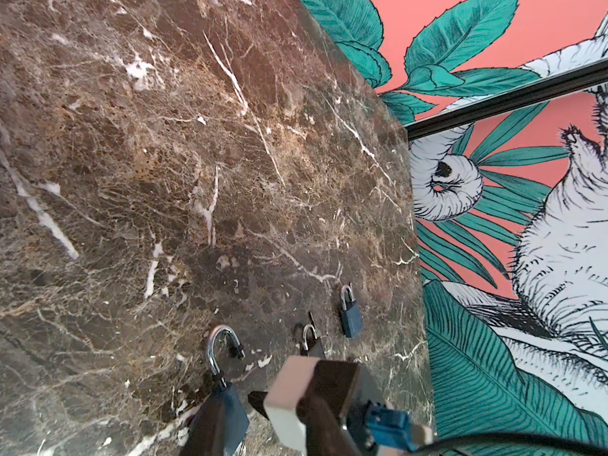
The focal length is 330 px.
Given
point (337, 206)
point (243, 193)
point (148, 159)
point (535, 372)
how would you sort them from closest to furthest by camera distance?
point (148, 159) → point (243, 193) → point (337, 206) → point (535, 372)

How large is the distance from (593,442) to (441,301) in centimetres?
32.0

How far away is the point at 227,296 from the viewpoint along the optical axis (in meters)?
0.293

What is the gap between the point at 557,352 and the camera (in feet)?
2.360

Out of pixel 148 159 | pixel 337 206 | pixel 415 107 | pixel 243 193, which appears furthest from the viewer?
pixel 415 107

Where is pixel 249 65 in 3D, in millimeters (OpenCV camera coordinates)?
(-63, -169, 364)

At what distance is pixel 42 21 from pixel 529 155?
89.0cm

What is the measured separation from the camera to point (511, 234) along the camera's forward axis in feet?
2.597

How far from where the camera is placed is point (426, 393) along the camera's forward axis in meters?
0.716

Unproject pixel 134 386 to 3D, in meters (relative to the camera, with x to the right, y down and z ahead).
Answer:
(-0.114, 0.099, 0.212)

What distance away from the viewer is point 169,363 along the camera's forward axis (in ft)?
0.773

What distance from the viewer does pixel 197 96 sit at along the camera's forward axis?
0.964 feet

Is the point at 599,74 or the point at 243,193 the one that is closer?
the point at 243,193

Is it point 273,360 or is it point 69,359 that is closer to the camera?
point 69,359

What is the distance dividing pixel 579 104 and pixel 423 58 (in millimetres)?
342

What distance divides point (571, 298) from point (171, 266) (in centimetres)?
78.0

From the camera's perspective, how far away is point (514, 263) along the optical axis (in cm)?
78.0

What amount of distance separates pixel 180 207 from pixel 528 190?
2.569 ft

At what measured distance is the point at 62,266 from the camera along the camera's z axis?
0.184m

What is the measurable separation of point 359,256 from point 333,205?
10.0 centimetres

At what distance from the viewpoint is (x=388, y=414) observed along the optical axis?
0.512 feet

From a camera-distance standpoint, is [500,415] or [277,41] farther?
[500,415]

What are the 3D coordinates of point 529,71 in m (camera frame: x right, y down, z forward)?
(0.461, -0.305, 0.761)
